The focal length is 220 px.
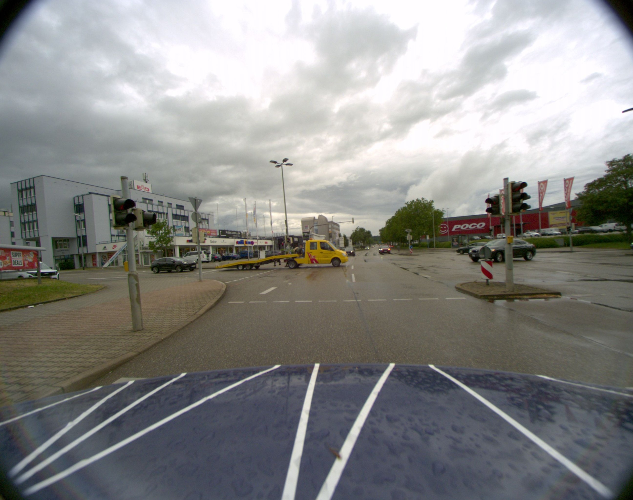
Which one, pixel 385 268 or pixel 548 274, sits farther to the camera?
pixel 385 268

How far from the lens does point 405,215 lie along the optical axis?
61.7 meters

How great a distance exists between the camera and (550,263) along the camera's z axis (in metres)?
13.5

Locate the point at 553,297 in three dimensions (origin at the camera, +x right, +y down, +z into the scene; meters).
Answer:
(6.16, 1.17, 5.80)

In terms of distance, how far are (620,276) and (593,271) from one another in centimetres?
190

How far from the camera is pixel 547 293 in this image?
6027mm

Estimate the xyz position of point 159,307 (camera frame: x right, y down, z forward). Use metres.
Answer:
(-4.87, 1.69, 6.84)

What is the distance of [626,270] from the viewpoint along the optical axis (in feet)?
31.5

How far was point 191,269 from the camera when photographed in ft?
70.0

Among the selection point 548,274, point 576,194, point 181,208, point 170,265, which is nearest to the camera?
point 548,274

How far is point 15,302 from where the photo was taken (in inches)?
285

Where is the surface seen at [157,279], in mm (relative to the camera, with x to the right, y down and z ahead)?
(-11175, 1904, 15481)

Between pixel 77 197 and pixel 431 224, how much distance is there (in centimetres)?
7895

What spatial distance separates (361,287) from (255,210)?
32.5m

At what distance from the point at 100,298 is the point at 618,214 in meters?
43.4

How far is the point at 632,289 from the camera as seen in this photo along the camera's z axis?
6.39 m

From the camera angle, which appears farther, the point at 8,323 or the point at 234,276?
the point at 234,276

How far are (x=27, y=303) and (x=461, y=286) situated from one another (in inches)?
578

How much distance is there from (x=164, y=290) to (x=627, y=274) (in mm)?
19192

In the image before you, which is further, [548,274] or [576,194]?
[576,194]

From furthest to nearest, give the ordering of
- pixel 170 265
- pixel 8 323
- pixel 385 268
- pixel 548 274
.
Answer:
pixel 170 265
pixel 385 268
pixel 548 274
pixel 8 323

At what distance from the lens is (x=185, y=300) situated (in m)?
7.51

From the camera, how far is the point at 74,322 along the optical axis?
560cm
